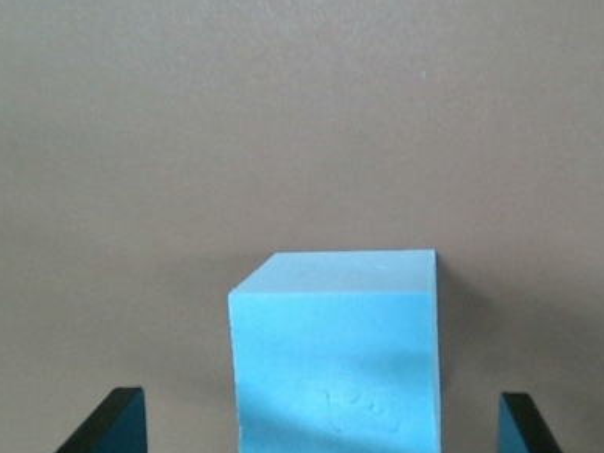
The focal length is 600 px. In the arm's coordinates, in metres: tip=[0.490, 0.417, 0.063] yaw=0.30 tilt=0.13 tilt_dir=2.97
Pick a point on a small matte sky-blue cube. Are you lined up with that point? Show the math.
Small matte sky-blue cube: pixel (334, 329)
Spot straight below the gripper: (330, 396)
Gap right in the image ~ 0.001 m
Gap up in the image ~ 0.020 m
Image right, in the arm's axes = (cos(yaw), sin(yaw)) = (cos(0.30), sin(0.30)) = (0.955, 0.296)
Image up, in the arm's axes = (-sin(yaw), cos(yaw)) = (-0.296, 0.955)
Move = gap right * image right + gap up * image up = 0.001 * (0.955, 0.296) + 0.020 * (-0.296, 0.955) = (-0.005, 0.019) m
New position = tip + move = (0.490, 0.417) + (-0.005, 0.019) = (0.485, 0.436) m
Length of the move = sqrt((-0.005)**2 + 0.019**2) = 0.01965 m
Lined up (within 0.02 m)? 0.01965 < 0.02, so yes
